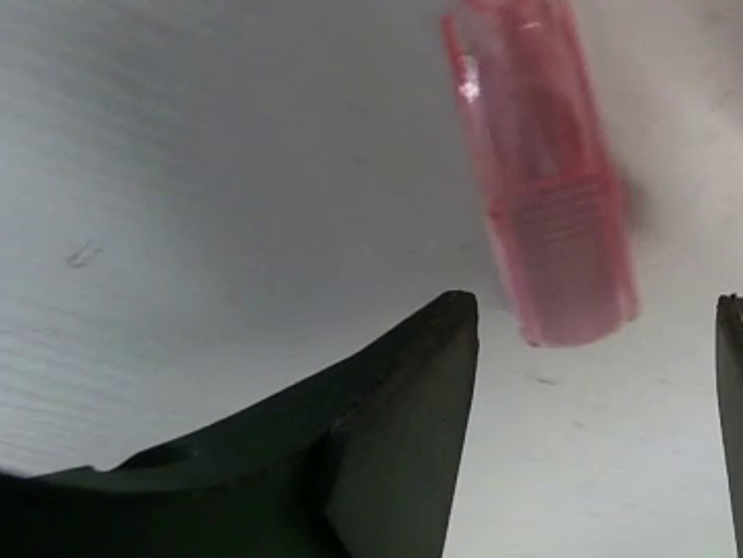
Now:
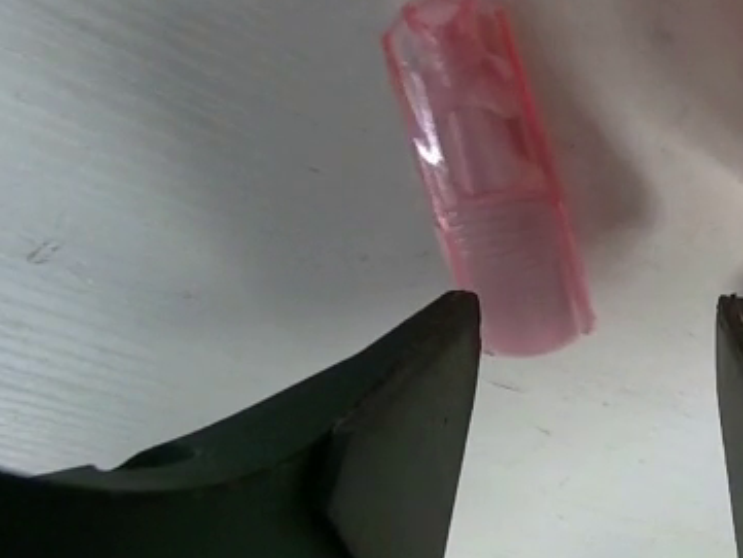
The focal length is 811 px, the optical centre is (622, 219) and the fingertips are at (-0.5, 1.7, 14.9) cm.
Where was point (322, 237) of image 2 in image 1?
[368, 230]
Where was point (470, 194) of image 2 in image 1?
[526, 179]
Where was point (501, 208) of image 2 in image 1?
[555, 194]
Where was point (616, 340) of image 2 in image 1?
[655, 329]
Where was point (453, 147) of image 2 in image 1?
[511, 131]
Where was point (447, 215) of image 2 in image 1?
[502, 201]
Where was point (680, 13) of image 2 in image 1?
out of view
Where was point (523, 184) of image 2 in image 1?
[578, 168]
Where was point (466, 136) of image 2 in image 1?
[523, 121]
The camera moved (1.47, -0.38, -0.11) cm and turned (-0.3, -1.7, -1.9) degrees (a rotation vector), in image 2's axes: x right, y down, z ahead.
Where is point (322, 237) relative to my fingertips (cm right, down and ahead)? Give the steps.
Same point in image 1: (368, 230)
Lens distortion: small
Without the rotation = (368, 230) rotated by (0.3, 1.7, 1.9) degrees = (394, 218)
Shift in x = 394 - 322 = 72 px
Pixels from centre = 394 - 622 = -228 px
Depth = (focal length * move right - pixels from centre * move ahead) / shift = (811 * 1.47 - (-228) * (-0.11)) / 72 = (1192.17 - 25.08) / 72 = 1167.09 / 72 = 16.2 cm
Right of the camera = (x - centre x) * depth / focal length = (322 - 622) * 16.2 / 811 = -6.0 cm
Down from the camera = (y - centre y) * depth / focal length = (237 - 219) * 16.2 / 811 = 0.4 cm
Offset = (right, down, depth) - fingertips = (-6.0, 0.4, 16.2) - (-0.5, 1.7, 14.9) = (-5.5, -1.3, 1.3) cm
Is that point where the fingertips would close? no
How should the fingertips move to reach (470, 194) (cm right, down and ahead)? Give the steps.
Same point in image 1: (526, 179)
Lens distortion: small
Without the rotation = (526, 179) rotated by (0.3, 1.7, 1.9) degrees = (552, 172)
Shift in x = 552 - 470 = 82 px
Pixels from centre = 552 - 622 = -70 px
Depth = (focal length * move right - pixels from centre * move ahead) / shift = (811 * 1.47 - (-70) * (-0.11)) / 82 = (1192.17 - 7.7) / 82 = 1184.47 / 82 = 14.4 cm
Right of the camera = (x - centre x) * depth / focal length = (470 - 622) * 14.4 / 811 = -2.7 cm
Down from the camera = (y - centre y) * depth / focal length = (194 - 219) * 14.4 / 811 = -0.4 cm
Offset = (right, down, depth) - fingertips = (-2.7, -0.4, 14.4) - (-0.5, 1.7, 14.9) = (-2.2, -2.1, -0.5) cm
Is that point where the fingertips would close? maybe
